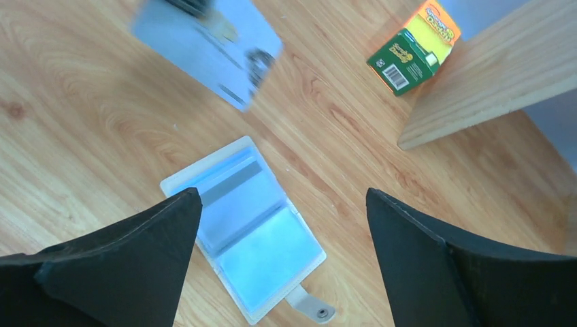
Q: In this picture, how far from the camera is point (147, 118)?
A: 28.4 cm
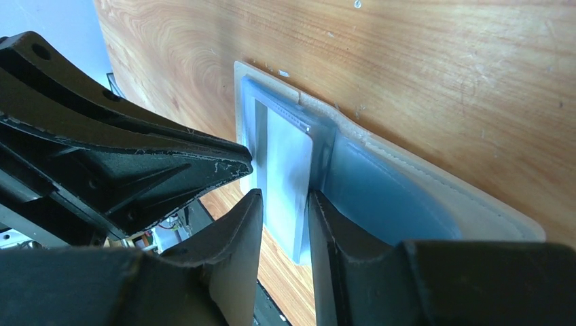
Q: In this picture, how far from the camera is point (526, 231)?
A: 8.2 cm
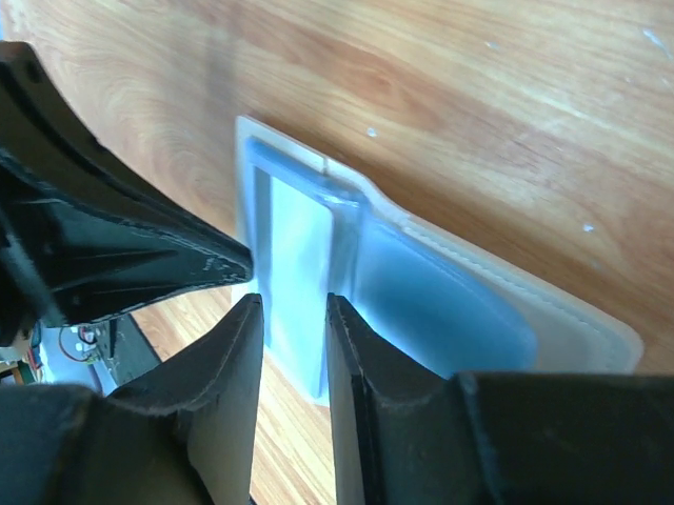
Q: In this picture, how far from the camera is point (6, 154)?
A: 12.2 cm
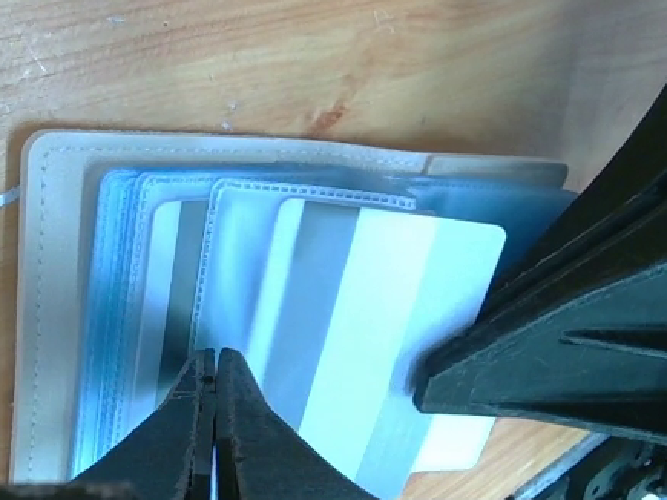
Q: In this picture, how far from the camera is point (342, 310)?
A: 15.3 cm
